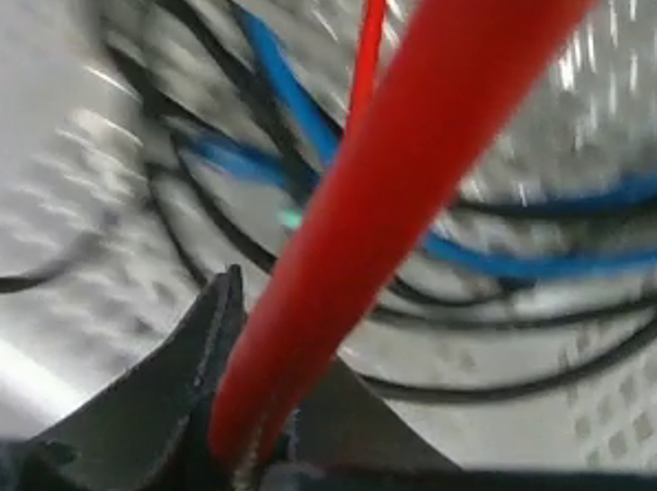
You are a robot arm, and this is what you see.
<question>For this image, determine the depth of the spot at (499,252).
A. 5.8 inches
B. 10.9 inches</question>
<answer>B</answer>
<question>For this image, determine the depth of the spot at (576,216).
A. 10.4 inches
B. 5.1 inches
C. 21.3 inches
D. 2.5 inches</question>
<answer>A</answer>
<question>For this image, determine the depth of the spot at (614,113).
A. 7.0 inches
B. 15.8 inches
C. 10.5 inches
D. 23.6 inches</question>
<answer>C</answer>
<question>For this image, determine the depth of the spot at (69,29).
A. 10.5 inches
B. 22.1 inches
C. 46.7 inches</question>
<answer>A</answer>
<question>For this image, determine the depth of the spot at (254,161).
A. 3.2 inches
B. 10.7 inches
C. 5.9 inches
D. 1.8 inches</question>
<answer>B</answer>
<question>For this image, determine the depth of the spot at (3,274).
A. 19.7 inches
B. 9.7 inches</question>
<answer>B</answer>
